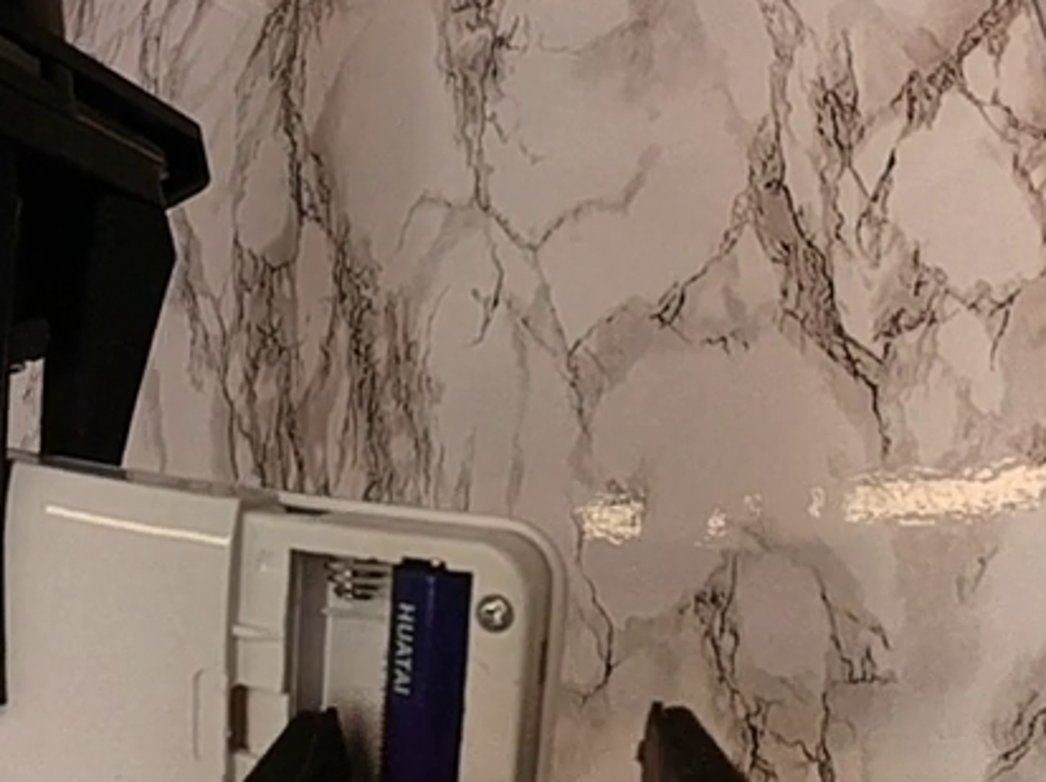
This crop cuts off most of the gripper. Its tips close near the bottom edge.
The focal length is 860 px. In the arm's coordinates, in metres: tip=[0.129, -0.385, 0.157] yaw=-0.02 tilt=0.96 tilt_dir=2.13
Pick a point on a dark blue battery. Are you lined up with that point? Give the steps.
Dark blue battery: at (426, 679)
Where the gripper would land if it went straight down: (493, 750)
Gap right in the image ≈ 0.002 m
Gap up in the image ≈ 0.010 m
Image right, in the arm's axes = (cos(yaw), sin(yaw)) = (cos(-0.02), sin(-0.02)) = (1.000, -0.020)
Image up, in the arm's axes = (-sin(yaw), cos(yaw)) = (0.020, 1.000)
Move = gap right × image right + gap up × image up = 0.002 × (1.000, -0.020) + 0.010 × (0.020, 1.000) = (0.002, 0.010) m
Target = tip + move = (0.129, -0.385) + (0.002, 0.010) = (0.131, -0.375) m
Length of the move = √(0.002² + 0.010²) = 0.010 m
Lined up (within 0.02 m)? 0.010 < 0.02, so yes
